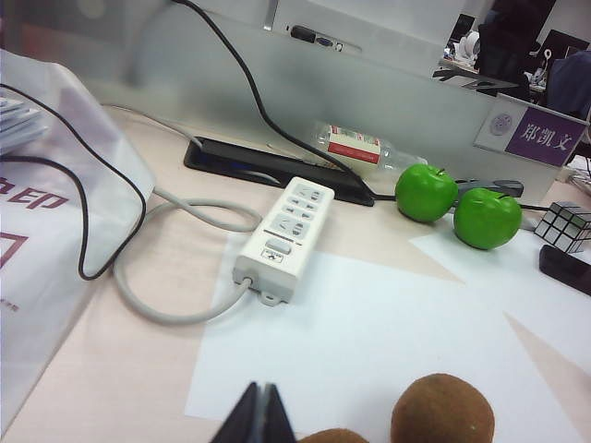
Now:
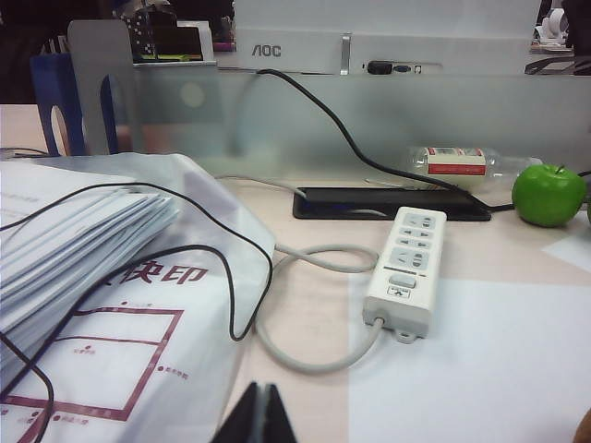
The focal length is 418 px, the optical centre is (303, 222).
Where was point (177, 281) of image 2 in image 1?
[28, 205]
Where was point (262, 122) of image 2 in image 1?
[168, 56]
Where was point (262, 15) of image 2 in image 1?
out of view
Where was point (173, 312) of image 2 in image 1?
[14, 237]
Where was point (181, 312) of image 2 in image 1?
[24, 239]
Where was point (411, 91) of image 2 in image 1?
[327, 66]
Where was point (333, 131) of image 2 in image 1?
[244, 86]
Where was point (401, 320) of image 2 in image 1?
[268, 283]
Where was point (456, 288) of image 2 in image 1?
[328, 262]
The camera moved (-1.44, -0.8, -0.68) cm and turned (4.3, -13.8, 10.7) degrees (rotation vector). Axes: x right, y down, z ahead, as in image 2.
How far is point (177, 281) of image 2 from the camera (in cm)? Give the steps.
Match in image 1: (28, 205)
Lens distortion: small
With the camera's turn undone = (28, 205) rotated by (-4.3, 13.8, -10.7) degrees = (158, 273)
Parallax in x = 158 − 177 = -19 px
Pixels from centre = 158 − 303 = -145 px
Depth = (focal length × move right − pixels from centre × move ahead) / parallax = (418 × (-1.44) − (-145) × (-0.68)) / (-19) = (-601.92 − 98.6) / (-19) = -700.52 / (-19) = 36.9 cm
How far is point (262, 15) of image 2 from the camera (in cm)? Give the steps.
Match in image 1: out of view, so can't triangulate
Depth ≈ 79.4 cm
